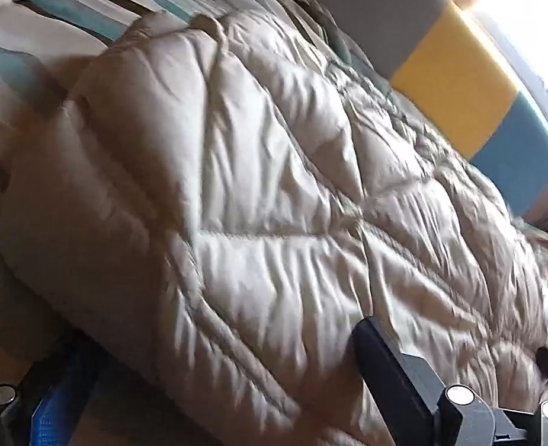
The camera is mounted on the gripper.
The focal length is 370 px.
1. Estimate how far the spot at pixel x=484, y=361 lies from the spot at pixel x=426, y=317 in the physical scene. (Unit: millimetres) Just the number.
50
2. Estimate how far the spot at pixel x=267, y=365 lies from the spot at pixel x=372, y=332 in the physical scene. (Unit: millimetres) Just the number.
36
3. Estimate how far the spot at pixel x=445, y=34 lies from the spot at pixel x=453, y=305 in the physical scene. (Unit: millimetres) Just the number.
1054
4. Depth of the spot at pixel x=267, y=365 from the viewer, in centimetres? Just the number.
9.7
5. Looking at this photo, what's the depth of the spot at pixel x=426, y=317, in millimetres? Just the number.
148
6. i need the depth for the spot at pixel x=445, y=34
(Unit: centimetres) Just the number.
91.3
